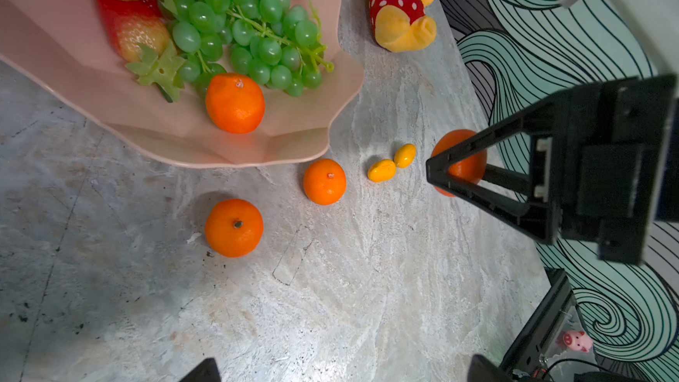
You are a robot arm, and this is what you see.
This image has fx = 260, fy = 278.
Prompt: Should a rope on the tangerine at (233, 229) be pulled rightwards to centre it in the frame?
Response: yes

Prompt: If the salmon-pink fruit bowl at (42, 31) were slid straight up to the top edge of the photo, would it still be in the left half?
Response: yes

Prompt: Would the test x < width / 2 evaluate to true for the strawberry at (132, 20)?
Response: yes

